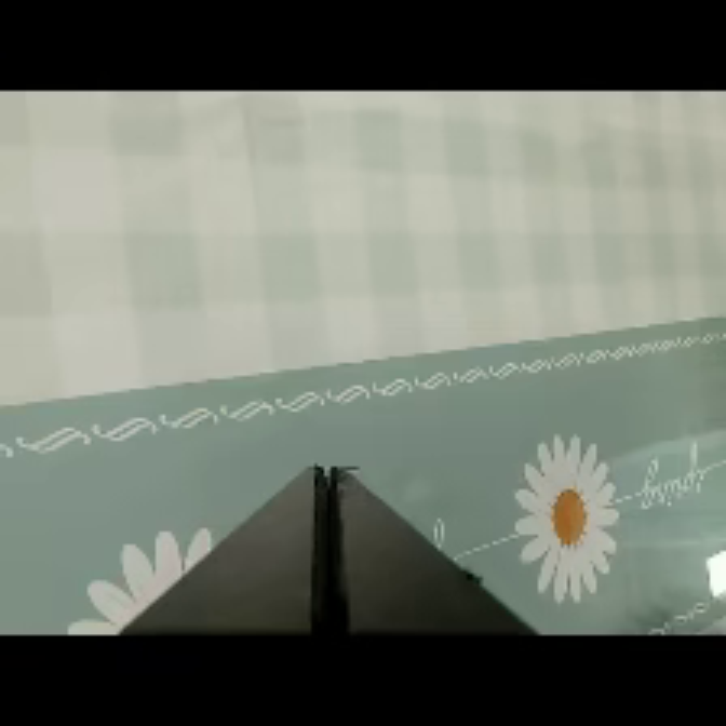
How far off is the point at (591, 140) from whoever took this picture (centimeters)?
about 62.0 cm

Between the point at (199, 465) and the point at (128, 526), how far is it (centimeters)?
about 4.7 cm

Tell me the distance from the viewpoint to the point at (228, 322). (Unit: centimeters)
about 41.3 cm

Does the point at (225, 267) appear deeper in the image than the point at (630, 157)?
no

